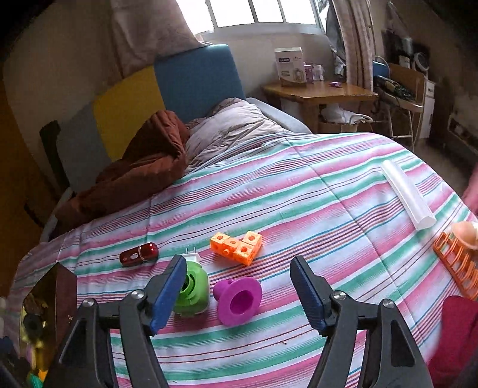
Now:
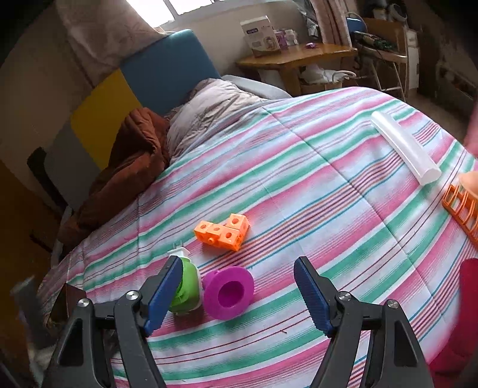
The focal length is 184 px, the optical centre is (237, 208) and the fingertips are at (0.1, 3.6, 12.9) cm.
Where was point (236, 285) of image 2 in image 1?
[246, 295]
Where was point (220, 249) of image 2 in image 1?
[233, 261]
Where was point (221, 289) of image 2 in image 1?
[234, 297]
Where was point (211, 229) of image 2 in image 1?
[227, 242]
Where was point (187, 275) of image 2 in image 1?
[199, 280]
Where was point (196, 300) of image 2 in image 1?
[204, 305]
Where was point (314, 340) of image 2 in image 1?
[311, 352]
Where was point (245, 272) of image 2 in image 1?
[257, 284]
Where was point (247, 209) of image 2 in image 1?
[262, 229]
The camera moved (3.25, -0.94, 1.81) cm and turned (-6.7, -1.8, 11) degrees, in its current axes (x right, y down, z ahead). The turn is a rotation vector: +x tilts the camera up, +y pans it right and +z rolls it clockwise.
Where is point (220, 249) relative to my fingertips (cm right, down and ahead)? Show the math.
Same point in image 1: (233, 261)
Lens distortion: small
Without the rotation = (233, 261) rotated by (6.7, 1.8, -11) degrees = (247, 238)
Shift in x = 247 - 220 = 27 px
Pixels from centre = 247 - 237 = 10 px
Depth = (focal length · move right - pixels from centre · move ahead) / shift = (184 · 3.25 - 10 · 1.81) / 27 = (598 - 18.1) / 27 = 579.9 / 27 = 21.5 cm
Right of the camera = (x - centre x) · depth / focal length = (220 - 237) · 21.5 / 184 = -2.0 cm
Down from the camera = (y - centre y) · depth / focal length = (249 - 208) · 21.5 / 184 = 4.8 cm
Offset = (right, down, depth) - fingertips = (-2.0, 4.8, 21.5) - (0.1, 3.6, 12.9) = (-2.1, 1.2, 8.6) cm
Between the fingers? no
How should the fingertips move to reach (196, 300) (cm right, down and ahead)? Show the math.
Same point in image 1: (204, 305)
Lens distortion: too large to triangulate
Depth by eye ≈ 17.6 cm
Right of the camera ≈ -4.5 cm
Down from the camera ≈ 9.9 cm
Offset = (right, down, depth) - fingertips = (-4.5, 9.9, 17.6) - (0.1, 3.6, 12.9) = (-4.6, 6.3, 4.7) cm
Between the fingers? no
